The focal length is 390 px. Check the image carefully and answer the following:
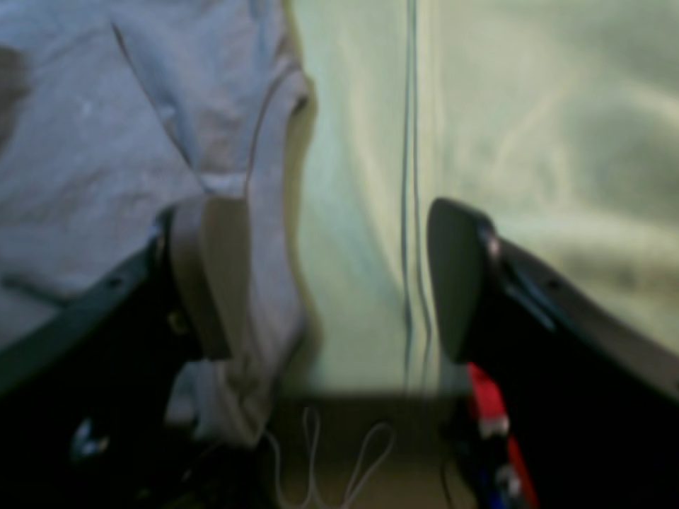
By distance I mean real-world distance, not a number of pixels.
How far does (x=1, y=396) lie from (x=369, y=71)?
22.6 centimetres

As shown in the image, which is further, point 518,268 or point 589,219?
point 589,219

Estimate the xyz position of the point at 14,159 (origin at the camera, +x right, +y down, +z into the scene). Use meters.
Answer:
(-0.193, -0.056, 0.227)

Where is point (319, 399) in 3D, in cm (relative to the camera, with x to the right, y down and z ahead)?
(-0.9, 6.3, 16.8)

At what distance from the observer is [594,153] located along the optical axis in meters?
0.198

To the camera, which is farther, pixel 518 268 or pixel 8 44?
pixel 8 44

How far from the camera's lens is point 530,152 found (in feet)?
0.659

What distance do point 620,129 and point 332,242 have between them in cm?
16.1

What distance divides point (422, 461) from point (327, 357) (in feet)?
0.186

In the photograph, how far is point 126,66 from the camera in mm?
246

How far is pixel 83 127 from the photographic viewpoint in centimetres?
23.1

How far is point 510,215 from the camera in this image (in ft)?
0.625

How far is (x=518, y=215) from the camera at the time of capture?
190 millimetres

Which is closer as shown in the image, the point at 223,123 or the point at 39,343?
the point at 39,343

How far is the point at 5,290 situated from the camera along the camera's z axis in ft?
0.626

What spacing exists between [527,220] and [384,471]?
13.1 cm

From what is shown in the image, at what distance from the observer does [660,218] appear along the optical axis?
0.183 meters

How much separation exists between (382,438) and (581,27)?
248 mm

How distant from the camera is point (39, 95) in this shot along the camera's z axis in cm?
24.6

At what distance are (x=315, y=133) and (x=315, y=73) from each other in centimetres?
4.3

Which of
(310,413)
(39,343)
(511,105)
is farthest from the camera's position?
(511,105)

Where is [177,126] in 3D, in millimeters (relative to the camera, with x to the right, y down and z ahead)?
(-94, -74, 225)

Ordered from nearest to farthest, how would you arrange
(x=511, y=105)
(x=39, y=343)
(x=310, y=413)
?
1. (x=39, y=343)
2. (x=310, y=413)
3. (x=511, y=105)
